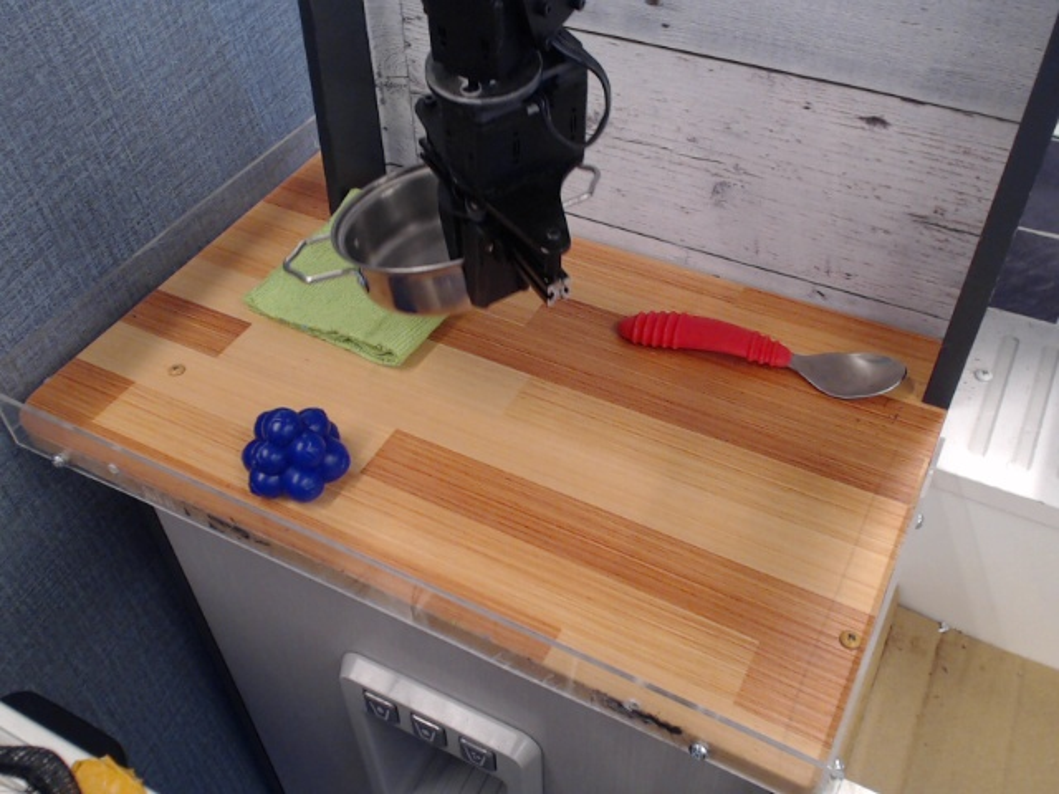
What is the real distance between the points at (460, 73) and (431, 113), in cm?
6.2
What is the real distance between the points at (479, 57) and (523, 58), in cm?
1.8
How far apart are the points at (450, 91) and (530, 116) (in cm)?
3.4
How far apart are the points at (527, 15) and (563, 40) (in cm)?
4.2
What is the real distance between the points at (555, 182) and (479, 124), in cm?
4.1
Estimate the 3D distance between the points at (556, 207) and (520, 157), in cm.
2.3
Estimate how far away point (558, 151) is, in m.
0.374
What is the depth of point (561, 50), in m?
0.349
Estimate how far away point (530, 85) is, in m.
0.338
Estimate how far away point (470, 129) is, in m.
0.349
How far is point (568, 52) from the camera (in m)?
0.349
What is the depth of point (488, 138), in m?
0.350
